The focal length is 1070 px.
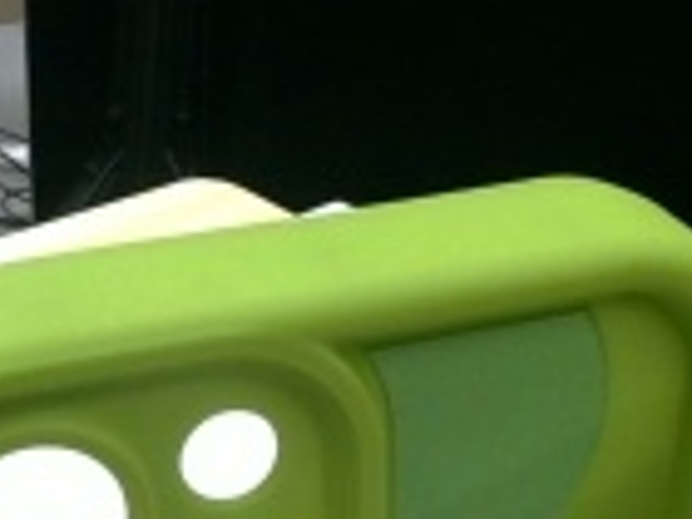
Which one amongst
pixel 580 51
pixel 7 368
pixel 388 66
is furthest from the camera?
pixel 388 66

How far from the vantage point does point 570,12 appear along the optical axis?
1093 millimetres

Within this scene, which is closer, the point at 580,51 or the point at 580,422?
the point at 580,422

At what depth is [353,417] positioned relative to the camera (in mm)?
78

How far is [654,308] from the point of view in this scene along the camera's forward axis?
0.09 meters

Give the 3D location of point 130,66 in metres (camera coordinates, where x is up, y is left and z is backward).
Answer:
(0.256, 0.289, -1.420)

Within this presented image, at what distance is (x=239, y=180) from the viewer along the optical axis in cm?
149.2

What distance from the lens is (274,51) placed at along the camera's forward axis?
1.37m

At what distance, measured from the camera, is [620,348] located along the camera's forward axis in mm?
86

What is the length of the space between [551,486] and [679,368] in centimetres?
1.4

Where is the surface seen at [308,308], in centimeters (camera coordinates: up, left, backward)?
(-0.4, 0.3, -7.6)

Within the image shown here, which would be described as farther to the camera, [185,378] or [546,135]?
[546,135]

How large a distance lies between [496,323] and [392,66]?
119.9 cm

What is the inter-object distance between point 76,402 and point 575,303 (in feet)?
0.12

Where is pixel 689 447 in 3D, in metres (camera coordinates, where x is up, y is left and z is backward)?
(-0.016, -0.028, -0.091)

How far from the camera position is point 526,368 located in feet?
0.27

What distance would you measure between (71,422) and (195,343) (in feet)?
0.03

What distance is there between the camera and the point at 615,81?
108.2 cm

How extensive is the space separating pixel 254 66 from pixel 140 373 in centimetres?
135.8

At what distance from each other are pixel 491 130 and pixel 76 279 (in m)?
1.14

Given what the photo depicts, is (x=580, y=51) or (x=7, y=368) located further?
(x=580, y=51)

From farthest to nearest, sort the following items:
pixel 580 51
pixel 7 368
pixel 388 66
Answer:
pixel 388 66
pixel 580 51
pixel 7 368

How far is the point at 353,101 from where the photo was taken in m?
1.31
